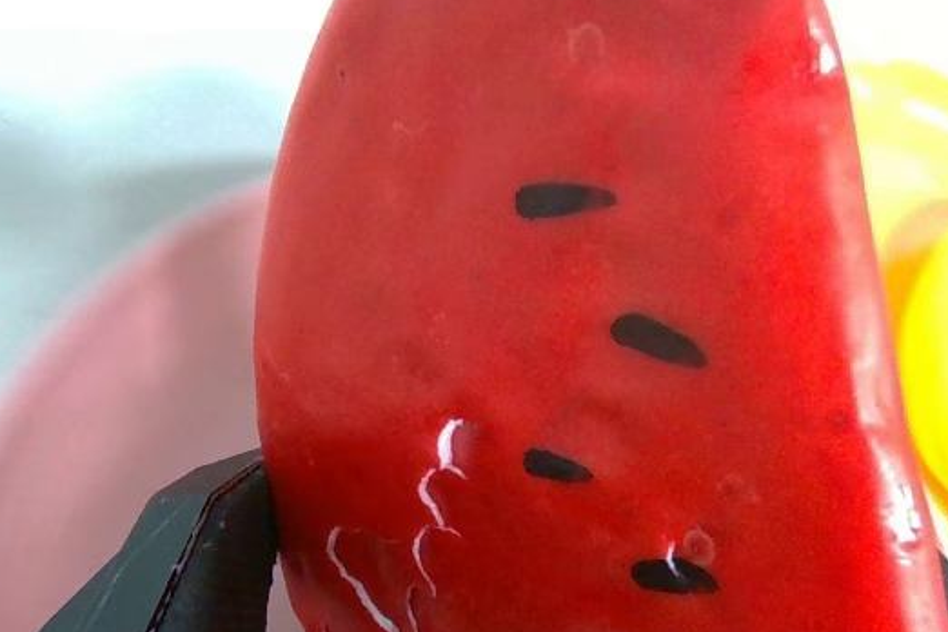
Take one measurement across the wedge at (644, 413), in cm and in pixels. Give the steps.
Physical size: about 6.6 cm
Edges: (275, 492), (895, 360)
Apparent size = sqrt((895 - 275)^2 + (492 - 360)^2) = 634 px
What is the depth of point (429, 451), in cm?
7.1
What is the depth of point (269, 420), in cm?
8.6
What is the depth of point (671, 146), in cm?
5.6
